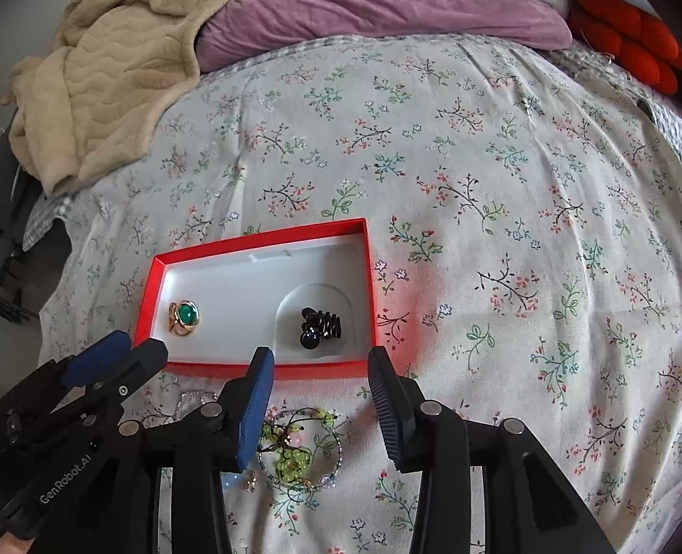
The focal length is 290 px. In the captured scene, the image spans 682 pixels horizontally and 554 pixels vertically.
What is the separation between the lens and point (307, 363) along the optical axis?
15.0cm

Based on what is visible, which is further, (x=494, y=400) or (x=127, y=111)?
(x=127, y=111)

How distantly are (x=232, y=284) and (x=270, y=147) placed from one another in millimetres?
185

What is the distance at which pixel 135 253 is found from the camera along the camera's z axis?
296 millimetres

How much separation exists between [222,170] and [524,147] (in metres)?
0.36

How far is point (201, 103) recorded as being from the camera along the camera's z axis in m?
0.36

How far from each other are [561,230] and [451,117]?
6.71 inches

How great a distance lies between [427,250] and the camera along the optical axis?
0.731ft

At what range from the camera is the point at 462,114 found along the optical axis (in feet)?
0.88

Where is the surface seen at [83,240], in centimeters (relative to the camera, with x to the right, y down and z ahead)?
(-51.5, -7.8, 39.6)

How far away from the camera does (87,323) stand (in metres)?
0.29

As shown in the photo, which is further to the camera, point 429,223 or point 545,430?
point 429,223

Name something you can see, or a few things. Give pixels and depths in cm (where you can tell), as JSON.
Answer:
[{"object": "yellow-green bead bracelet", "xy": [292, 452]}, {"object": "orange plush", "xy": [624, 46]}, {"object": "beige blanket", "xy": [113, 75]}, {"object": "green stone", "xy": [184, 317], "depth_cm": 18.8}, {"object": "white liner", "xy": [257, 293], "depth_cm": 20.1}, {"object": "purple pillow", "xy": [377, 4]}]

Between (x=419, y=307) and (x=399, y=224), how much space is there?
7.7cm

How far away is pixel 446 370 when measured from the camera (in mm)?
177

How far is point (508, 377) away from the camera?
165 millimetres

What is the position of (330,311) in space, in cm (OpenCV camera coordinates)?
(-0.7, 2.3, 18.5)

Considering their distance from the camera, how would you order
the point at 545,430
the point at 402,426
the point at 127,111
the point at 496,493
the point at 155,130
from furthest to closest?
the point at 127,111 → the point at 155,130 → the point at 545,430 → the point at 402,426 → the point at 496,493
